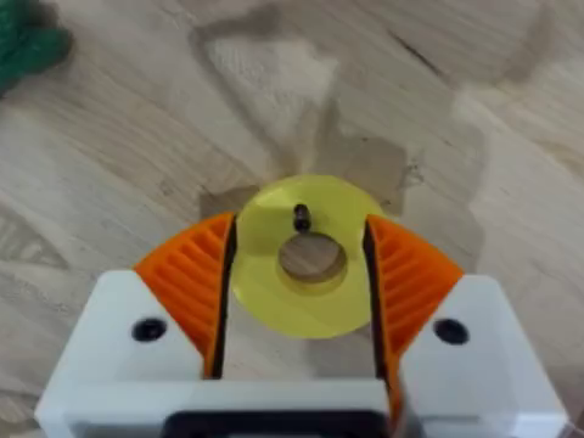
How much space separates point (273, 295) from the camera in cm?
24.0

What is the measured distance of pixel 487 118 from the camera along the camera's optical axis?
21.8 centimetres

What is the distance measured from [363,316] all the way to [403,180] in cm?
7.6

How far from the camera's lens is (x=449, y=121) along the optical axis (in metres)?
0.220

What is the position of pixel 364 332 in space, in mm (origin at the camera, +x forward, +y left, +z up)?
(262, -42, -67)

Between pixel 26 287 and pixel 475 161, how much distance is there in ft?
0.872

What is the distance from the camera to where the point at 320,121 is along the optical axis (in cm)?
22.4

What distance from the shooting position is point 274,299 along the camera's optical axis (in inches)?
9.50

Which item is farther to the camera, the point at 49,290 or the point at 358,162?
the point at 49,290

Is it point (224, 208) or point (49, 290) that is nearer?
point (224, 208)

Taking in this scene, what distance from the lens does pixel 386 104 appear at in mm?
219

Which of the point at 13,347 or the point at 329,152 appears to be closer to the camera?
the point at 329,152

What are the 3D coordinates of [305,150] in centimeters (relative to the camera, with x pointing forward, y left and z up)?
(22.9, -0.7, 3.6)

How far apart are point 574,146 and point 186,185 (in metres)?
0.198

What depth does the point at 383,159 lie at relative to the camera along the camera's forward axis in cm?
22.8

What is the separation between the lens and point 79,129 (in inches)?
9.16

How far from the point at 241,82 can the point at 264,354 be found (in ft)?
0.524
